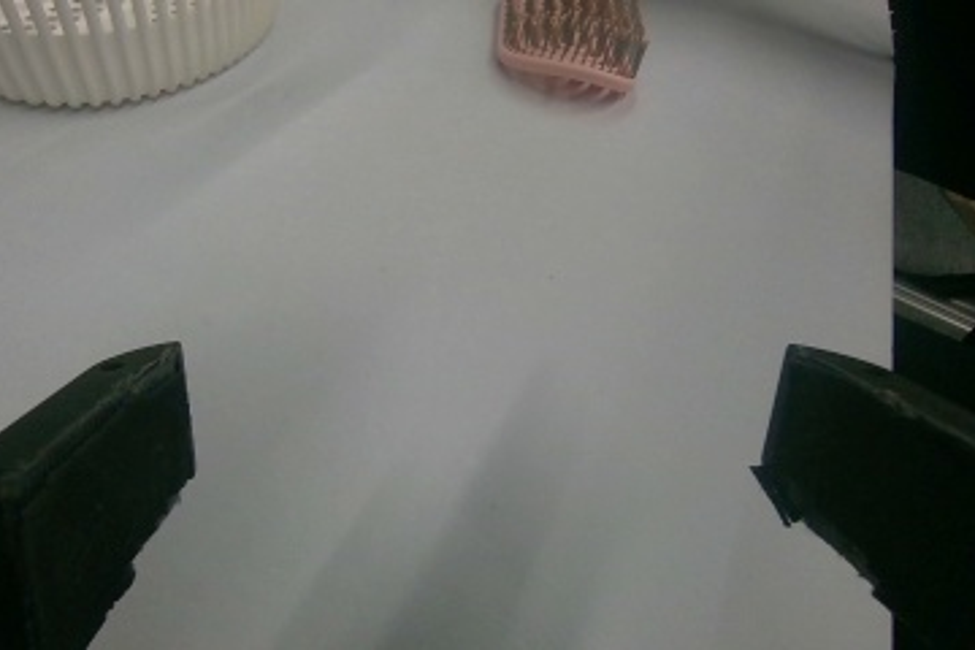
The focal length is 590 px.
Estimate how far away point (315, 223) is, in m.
0.21
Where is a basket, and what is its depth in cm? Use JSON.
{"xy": [55, 52], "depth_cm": 20.3}
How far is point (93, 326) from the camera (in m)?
0.17
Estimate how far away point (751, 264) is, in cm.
22.9
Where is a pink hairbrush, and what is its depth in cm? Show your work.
Pixel: (570, 41)
Edge pixels: (496, 47), (645, 47)
Size in pixels = 645 - 496 = 149 px
Actual size: about 7.9 cm
Distance from the camera = focal length * actual size / size in pixels = 590 * 7.9 / 149 = 31.3 cm
